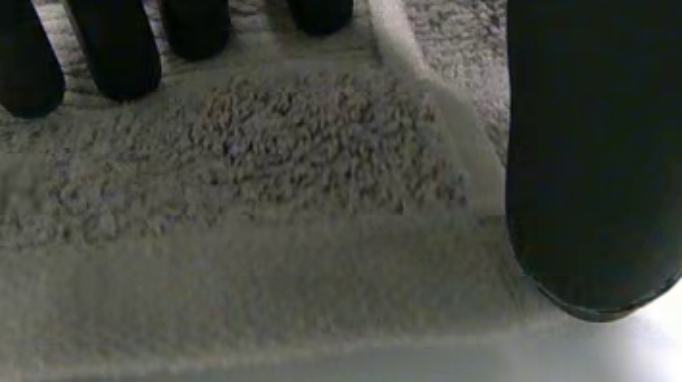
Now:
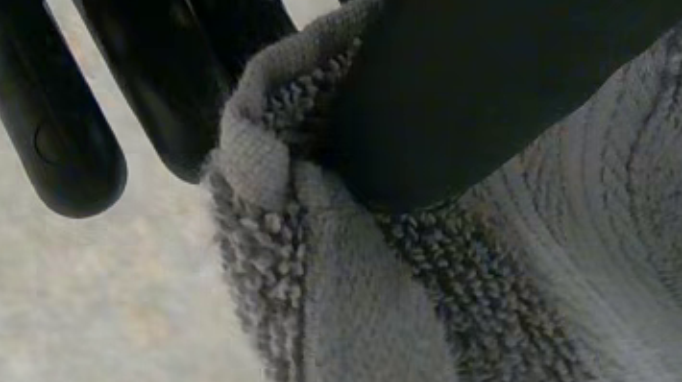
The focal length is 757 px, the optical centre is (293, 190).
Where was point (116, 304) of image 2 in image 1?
out of view
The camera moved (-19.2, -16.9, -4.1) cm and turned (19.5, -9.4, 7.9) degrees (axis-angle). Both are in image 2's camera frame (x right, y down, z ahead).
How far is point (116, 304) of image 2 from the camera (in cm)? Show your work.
In image 1: out of view, so can't triangulate
Estimated depth ~ 67.2 cm
